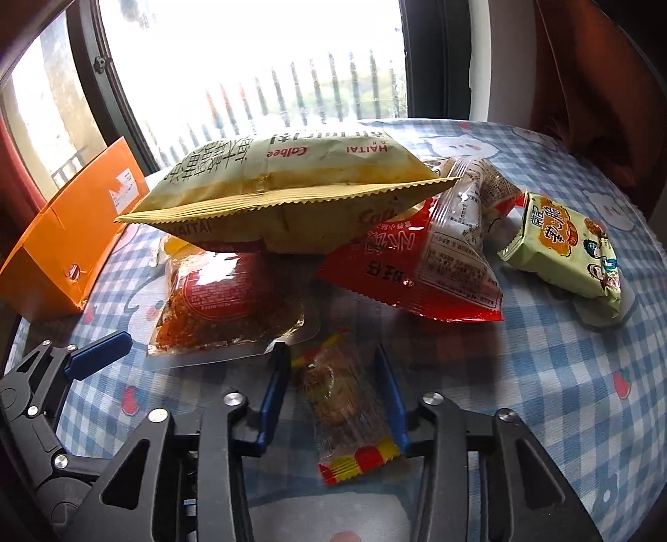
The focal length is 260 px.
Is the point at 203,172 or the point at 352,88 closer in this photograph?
the point at 203,172

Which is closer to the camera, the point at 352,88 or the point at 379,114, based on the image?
the point at 352,88

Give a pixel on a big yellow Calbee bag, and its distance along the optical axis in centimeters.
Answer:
(284, 188), 10.2 centimeters

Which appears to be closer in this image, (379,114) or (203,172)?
(203,172)

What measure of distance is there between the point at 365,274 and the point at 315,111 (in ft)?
6.581

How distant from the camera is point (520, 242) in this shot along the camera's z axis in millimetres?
134

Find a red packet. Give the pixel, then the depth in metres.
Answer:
(425, 263), 0.122 metres

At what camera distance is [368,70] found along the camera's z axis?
52.53 inches

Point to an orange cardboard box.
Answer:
[71,234]

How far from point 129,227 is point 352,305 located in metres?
0.344

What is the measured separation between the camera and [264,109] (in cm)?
159.6

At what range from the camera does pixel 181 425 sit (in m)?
0.064

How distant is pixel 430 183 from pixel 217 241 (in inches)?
4.03

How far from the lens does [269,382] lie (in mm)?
88

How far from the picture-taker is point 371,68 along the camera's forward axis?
4.309 feet

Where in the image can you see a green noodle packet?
[571, 250]

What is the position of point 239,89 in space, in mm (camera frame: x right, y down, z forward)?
(-704, -1501, 1443)

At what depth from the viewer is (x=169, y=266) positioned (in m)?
0.186

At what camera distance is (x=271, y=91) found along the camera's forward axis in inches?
58.37

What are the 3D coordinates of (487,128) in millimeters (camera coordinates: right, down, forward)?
(242, -245, 288)

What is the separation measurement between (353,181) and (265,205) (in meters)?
0.038
